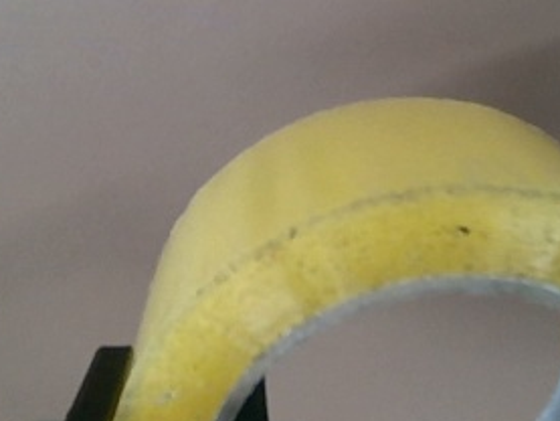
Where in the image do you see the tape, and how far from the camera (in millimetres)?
x=451, y=233, 111 millimeters
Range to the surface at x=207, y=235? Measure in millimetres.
131
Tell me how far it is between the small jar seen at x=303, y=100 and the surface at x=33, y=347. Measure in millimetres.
not in frame
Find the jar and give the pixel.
not in the image
